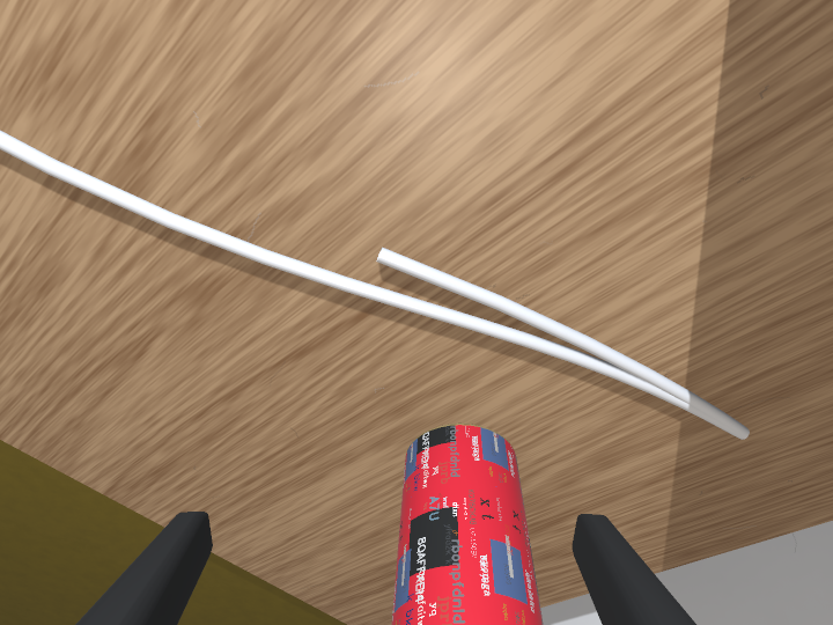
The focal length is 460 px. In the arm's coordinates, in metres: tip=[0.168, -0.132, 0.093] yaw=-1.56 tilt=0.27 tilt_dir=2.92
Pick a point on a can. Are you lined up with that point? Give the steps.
Can: at (464, 534)
Going straight down, the gripper lands at: (418, 273)
Gap right in the image ~ 0.027 m
Gap up in the image ~ -0.092 m
Image right, in the arm's axes = (cos(yaw), sin(yaw)) = (cos(-1.56), sin(-1.56)) = (0.011, -1.000)
Image up, in the arm's axes = (-sin(yaw), cos(yaw)) = (1.000, 0.011)
Move = gap right * image right + gap up * image up = 0.027 * (0.011, -1.000) + (-0.092) * (1.000, 0.011) = (-0.092, -0.028) m
New position = tip + move = (0.168, -0.132) + (-0.092, -0.028) = (0.076, -0.160) m
Distance to move = sqrt((-0.092)**2 + (-0.028)**2) = 0.096 m
Lined up (within 0.02 m)? 0.096 >= 0.02, so no
